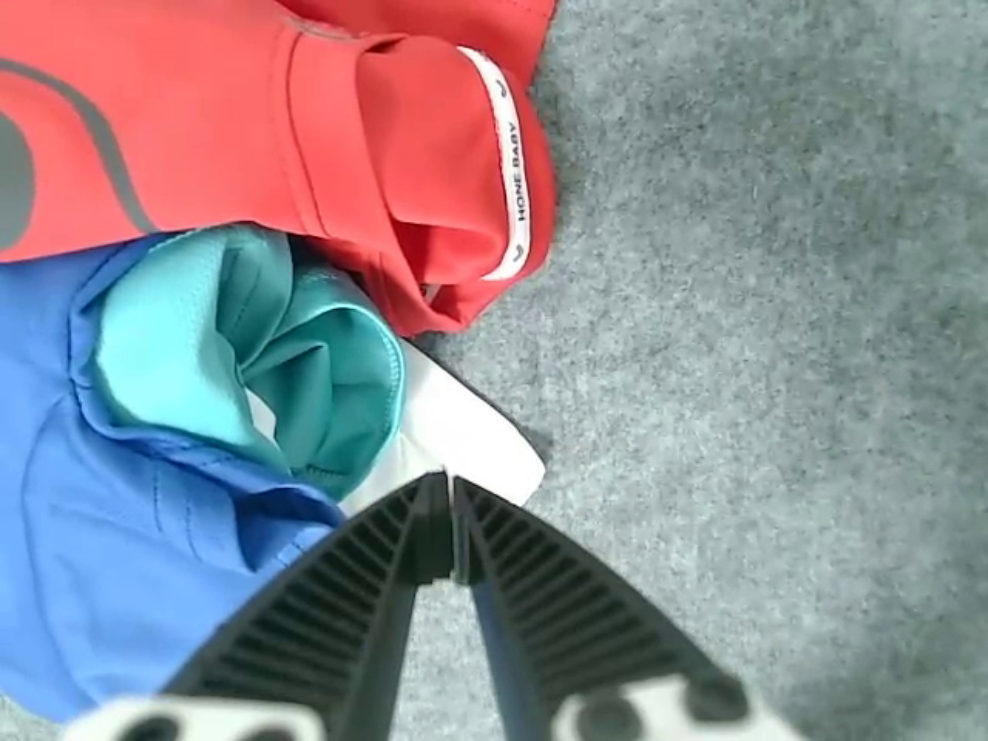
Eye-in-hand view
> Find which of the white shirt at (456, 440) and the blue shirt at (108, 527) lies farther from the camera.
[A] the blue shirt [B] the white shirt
[B]
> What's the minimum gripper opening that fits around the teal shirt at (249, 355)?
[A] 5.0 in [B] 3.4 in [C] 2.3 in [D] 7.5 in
[B]
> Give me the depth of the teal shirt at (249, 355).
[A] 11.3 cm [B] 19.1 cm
[B]
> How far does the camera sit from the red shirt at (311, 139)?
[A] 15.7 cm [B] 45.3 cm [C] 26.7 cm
[A]
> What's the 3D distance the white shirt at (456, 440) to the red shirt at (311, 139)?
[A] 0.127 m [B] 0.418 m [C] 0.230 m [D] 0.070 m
[A]
